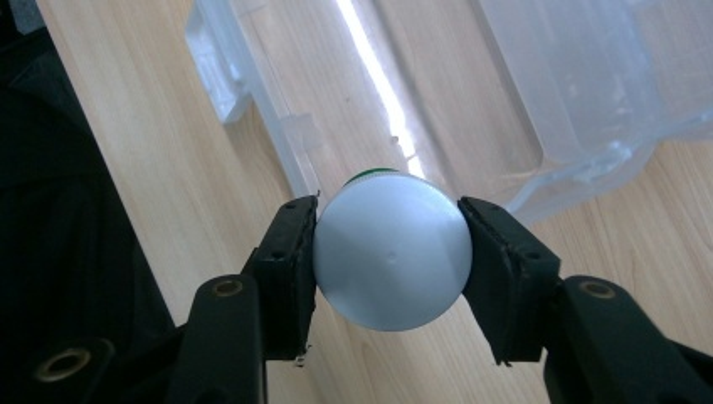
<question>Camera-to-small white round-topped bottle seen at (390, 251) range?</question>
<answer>About 83 mm</answer>
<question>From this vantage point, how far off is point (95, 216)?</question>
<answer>About 343 mm</answer>
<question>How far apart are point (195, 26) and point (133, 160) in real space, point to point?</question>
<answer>About 125 mm</answer>
